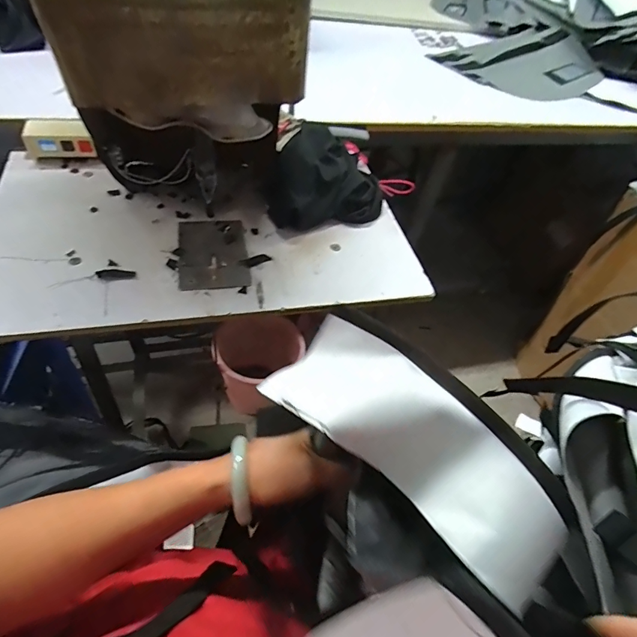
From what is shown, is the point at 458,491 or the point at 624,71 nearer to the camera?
the point at 458,491

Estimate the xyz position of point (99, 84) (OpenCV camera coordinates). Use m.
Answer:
(-0.201, -0.214, 0.381)

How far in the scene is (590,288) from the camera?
1.091m

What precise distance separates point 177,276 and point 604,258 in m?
1.057

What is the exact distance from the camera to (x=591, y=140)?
99.4 centimetres

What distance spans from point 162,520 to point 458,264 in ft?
4.860

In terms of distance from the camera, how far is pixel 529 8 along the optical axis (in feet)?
3.978

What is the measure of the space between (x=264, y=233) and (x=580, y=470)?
495 mm

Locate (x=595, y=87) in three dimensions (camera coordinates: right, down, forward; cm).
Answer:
(70.3, -58.6, 105.2)

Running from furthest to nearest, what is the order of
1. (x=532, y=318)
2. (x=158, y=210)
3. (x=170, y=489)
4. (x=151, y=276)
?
1. (x=532, y=318)
2. (x=158, y=210)
3. (x=151, y=276)
4. (x=170, y=489)

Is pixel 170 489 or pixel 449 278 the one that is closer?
pixel 170 489

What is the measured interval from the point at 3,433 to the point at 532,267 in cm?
153.0

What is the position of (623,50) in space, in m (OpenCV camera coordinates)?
(0.784, -0.688, 1.067)

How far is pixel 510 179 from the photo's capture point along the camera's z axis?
1390 mm

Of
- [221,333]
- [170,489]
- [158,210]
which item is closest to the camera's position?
[170,489]

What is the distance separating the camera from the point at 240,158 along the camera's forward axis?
28.94 inches

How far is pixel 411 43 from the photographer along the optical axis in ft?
3.748

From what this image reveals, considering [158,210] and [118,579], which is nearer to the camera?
[118,579]

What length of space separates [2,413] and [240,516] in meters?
0.440

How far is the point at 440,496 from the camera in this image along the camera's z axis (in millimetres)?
298

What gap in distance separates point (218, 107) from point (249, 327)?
668 mm

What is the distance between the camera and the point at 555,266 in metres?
1.426

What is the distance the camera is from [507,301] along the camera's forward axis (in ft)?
5.071
